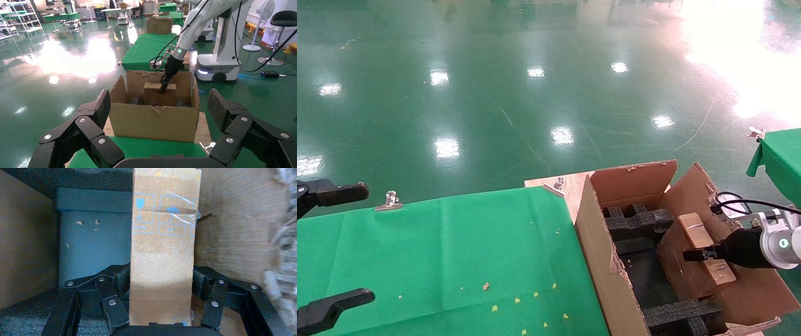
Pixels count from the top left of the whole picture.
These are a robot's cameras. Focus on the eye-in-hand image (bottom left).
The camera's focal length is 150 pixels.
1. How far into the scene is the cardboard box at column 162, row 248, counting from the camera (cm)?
12.0 centimetres, roughly.
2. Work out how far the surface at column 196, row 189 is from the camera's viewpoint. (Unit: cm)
I'd estimate 11.8 centimetres.
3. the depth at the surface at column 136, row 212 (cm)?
Maybe 11.7 centimetres.
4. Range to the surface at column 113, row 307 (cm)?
8.2 centimetres or so.
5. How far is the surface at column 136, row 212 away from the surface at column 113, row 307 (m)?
Roughly 0.071 metres in a straight line.
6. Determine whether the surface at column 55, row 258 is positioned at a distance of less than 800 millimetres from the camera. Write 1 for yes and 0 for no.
1
